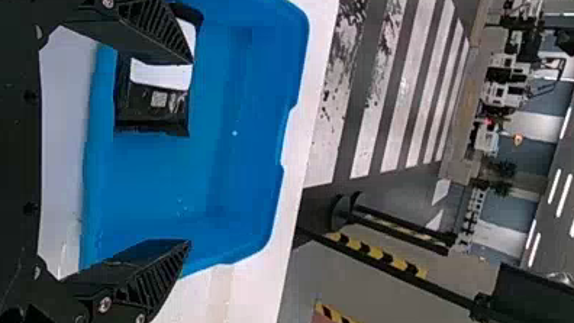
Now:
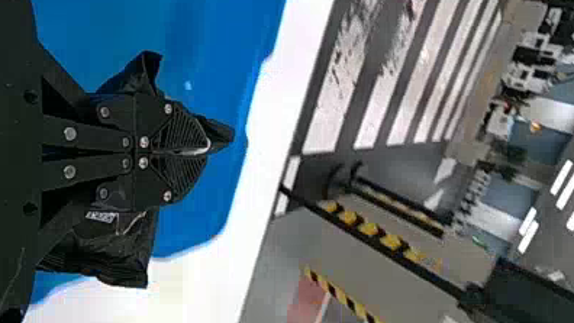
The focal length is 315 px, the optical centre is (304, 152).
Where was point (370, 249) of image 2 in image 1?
[381, 273]
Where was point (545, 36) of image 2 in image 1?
[512, 56]
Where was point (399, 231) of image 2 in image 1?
[405, 253]
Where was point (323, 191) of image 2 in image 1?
[327, 224]
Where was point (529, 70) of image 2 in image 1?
[504, 87]
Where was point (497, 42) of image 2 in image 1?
[470, 66]
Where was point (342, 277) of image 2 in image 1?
[356, 307]
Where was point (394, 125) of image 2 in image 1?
[386, 152]
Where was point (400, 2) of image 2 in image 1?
[375, 40]
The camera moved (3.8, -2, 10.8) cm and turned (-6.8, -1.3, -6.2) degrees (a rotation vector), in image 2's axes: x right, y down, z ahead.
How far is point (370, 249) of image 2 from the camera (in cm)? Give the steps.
In image 1: (381, 273)
Lens distortion: small
With the camera's turn undone = (381, 273) rotated by (6.8, 1.3, 6.2) degrees = (374, 240)
Shift in y = 240 − 249 = -9 px, too small to triangulate
Depth by eye ≈ 238.5 cm
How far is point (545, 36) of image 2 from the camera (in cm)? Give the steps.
In image 1: (512, 56)
Lens distortion: small
With the camera's turn undone = (512, 56) rotated by (6.8, 1.3, 6.2) degrees = (543, 37)
Shift in x = 543 − 545 = -2 px, too small to triangulate
Depth by eye ≈ 713.6 cm
